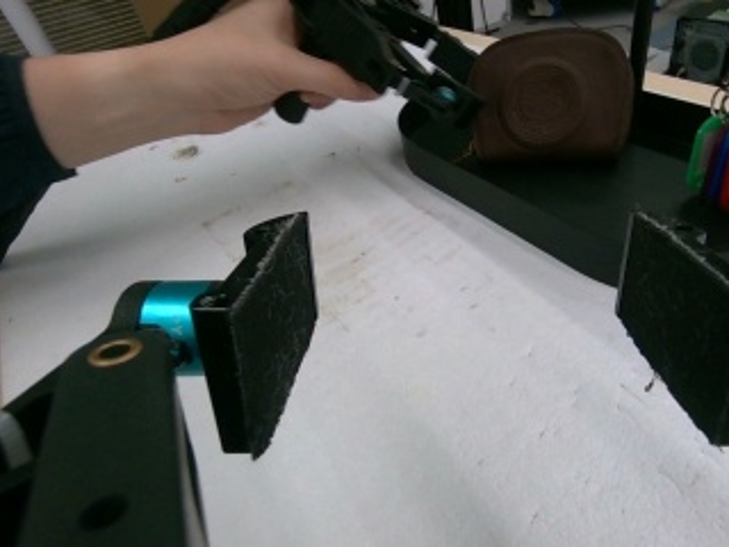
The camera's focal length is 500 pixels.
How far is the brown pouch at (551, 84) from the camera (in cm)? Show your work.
Real span ≈ 8.0 cm
Opposite edges: (550, 31), (553, 158)
Apparent span = sqrt((553 - 550)^2 + (158 - 31)^2) = 127 px
Distance = focal length * real span / apparent span = 500 * 8.0 / 127 = 31.5 cm
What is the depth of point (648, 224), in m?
0.10
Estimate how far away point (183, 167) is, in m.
0.45
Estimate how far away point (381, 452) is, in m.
0.21
